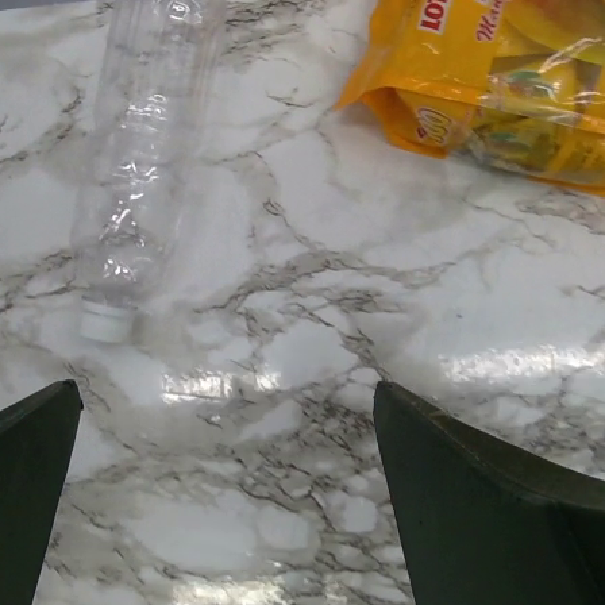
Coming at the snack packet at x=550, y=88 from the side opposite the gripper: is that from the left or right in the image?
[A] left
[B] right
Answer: B
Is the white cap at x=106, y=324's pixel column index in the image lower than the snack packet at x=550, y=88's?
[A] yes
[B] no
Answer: A
